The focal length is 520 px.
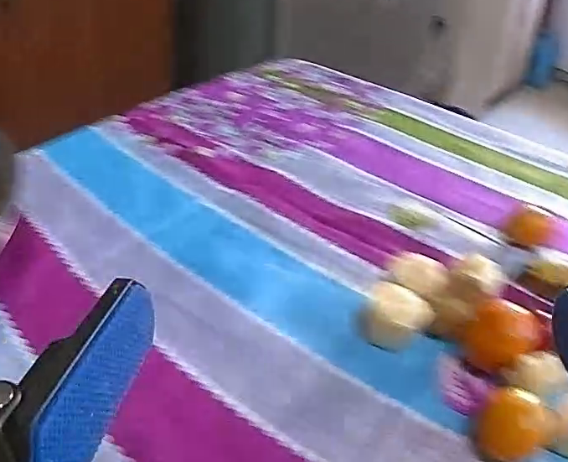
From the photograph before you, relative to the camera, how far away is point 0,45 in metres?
0.755

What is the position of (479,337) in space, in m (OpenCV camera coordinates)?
(0.108, 0.063, 0.273)

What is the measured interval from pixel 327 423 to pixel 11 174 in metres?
0.232

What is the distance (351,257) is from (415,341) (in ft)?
0.277

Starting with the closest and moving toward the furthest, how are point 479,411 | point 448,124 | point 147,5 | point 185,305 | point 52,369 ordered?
1. point 52,369
2. point 479,411
3. point 185,305
4. point 448,124
5. point 147,5

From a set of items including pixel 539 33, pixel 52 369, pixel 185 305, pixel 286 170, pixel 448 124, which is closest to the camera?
pixel 52 369

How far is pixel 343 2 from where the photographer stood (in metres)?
0.960

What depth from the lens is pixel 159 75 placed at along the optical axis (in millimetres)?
1061

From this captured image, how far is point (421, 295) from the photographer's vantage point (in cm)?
31.2

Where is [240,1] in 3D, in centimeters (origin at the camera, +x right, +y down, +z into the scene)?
(-9.6, -44.5, 93.7)

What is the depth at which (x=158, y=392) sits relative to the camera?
267 millimetres

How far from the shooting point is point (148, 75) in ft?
3.404

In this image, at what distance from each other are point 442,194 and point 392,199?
4.8cm

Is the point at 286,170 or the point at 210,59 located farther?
the point at 210,59

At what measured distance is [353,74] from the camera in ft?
3.606

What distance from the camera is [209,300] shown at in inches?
12.79

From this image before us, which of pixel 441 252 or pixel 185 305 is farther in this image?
pixel 441 252

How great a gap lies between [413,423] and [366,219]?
183 mm

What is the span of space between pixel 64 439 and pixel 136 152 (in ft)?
1.351

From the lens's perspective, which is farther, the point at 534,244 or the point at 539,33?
the point at 539,33

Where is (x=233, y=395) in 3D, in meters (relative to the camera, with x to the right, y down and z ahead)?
(-0.029, 0.090, 0.271)

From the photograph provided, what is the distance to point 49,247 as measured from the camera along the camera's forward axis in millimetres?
351

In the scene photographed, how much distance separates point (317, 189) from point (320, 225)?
0.155ft
